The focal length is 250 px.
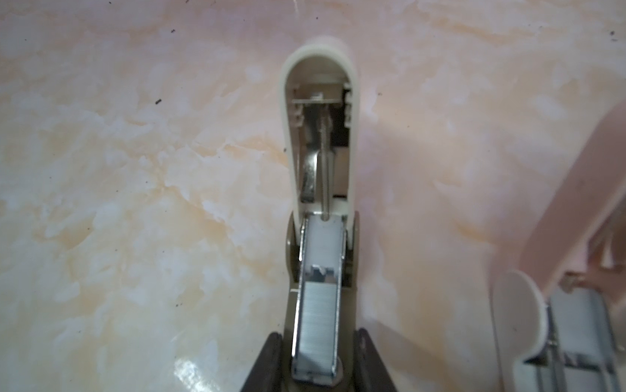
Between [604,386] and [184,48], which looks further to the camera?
[184,48]

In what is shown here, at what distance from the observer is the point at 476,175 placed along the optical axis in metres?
0.122

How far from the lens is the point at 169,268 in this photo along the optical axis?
0.120 metres

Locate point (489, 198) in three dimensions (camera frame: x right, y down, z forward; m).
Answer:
(0.083, 0.001, 0.116)

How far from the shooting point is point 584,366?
72 millimetres

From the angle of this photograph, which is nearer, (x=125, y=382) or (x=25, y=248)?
(x=125, y=382)

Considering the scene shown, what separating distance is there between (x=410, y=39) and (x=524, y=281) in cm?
15.3

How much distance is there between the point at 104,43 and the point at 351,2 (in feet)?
0.655

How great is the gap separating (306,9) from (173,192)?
0.532ft

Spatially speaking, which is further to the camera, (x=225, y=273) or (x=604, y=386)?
(x=225, y=273)

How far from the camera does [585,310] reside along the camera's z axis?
0.075 metres

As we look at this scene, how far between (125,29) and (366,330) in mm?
277

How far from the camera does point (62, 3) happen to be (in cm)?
24.5

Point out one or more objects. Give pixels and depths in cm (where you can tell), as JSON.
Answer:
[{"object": "grey strip", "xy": [316, 319]}, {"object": "pink stapler", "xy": [579, 218], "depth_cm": 6.5}, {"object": "opened cream stapler", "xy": [322, 141]}]

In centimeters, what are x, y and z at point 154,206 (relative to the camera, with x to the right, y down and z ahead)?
(-8.5, 0.5, 13.5)

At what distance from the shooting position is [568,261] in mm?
68

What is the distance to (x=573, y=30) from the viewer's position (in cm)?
15.6

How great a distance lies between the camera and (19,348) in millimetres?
111
